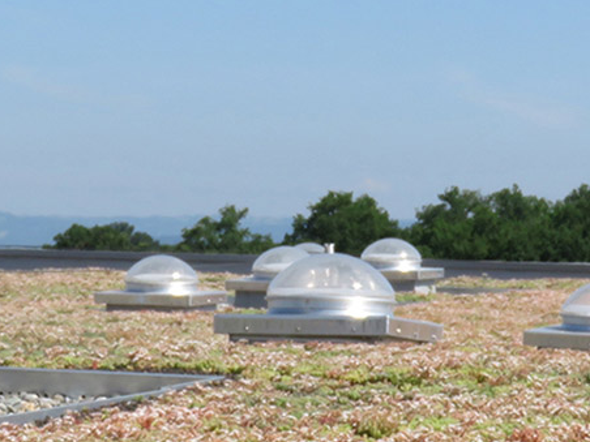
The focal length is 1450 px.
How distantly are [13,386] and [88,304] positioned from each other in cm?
1114

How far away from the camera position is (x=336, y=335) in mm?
16395

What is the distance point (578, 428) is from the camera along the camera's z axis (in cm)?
1056

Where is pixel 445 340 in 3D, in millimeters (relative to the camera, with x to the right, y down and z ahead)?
(1848, 1477, 17845)

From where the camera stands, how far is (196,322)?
2012 cm

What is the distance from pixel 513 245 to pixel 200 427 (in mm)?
42179

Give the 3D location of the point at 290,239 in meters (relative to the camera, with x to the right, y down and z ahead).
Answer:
(-0.18, 0.71, 55.52)

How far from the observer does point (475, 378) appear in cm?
1346

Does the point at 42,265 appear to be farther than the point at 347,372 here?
Yes

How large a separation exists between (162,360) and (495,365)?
3336 mm

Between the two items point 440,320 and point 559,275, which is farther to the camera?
point 559,275

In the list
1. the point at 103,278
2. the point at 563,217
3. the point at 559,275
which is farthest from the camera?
the point at 563,217

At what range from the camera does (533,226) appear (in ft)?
178

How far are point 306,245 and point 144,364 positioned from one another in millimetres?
15455

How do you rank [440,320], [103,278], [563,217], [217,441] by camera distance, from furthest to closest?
[563,217] → [103,278] → [440,320] → [217,441]

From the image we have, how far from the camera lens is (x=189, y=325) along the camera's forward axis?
1950 centimetres

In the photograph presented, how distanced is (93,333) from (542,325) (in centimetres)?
687

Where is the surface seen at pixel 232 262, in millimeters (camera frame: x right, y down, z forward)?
(-1822, 1228, 42448)

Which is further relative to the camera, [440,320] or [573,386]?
[440,320]

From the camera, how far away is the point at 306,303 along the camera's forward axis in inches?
659

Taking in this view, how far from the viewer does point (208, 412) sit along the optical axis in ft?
37.1

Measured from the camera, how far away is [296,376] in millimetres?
13758

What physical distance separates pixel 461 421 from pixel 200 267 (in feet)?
101
